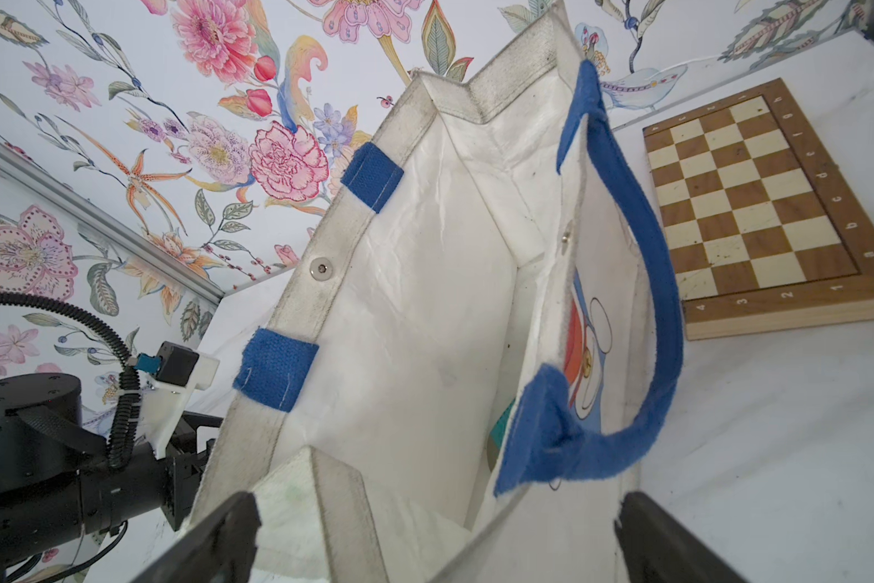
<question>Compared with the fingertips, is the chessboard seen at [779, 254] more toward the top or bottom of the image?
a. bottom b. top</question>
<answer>b</answer>
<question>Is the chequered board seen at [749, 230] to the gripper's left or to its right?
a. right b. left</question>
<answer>a</answer>
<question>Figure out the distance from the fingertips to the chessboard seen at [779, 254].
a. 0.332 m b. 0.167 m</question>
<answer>a</answer>
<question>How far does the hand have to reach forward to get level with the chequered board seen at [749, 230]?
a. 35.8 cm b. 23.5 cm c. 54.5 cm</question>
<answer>b</answer>
